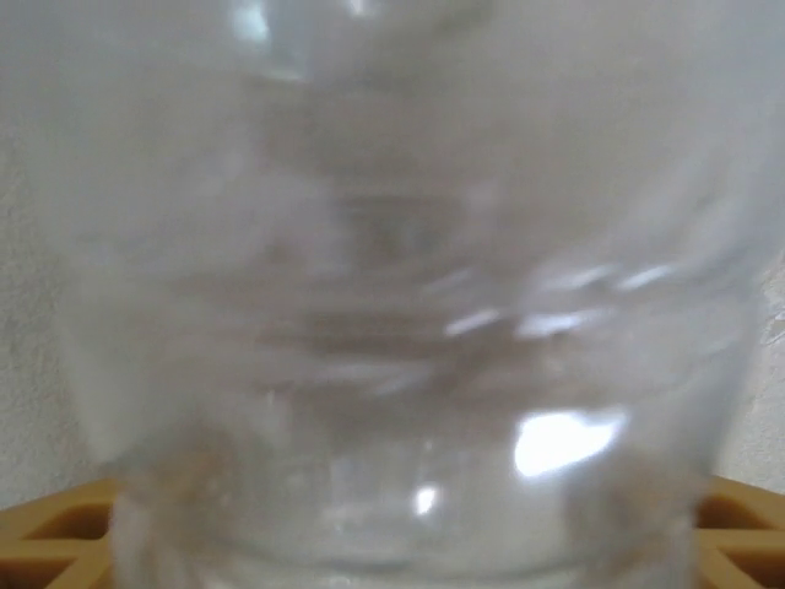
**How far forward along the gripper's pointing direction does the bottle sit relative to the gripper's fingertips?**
0.8 centimeters

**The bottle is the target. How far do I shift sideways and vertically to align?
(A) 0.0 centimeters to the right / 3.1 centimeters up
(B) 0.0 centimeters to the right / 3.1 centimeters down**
A

